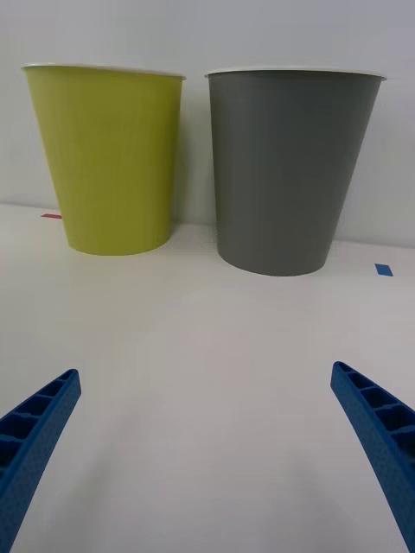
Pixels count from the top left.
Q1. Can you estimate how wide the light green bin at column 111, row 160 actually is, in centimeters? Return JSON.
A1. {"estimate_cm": 17.0}

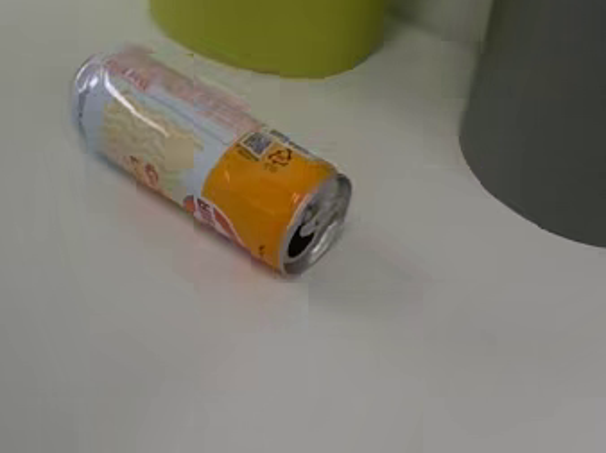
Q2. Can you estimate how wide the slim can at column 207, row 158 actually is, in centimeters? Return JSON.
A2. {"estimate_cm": 5.4}

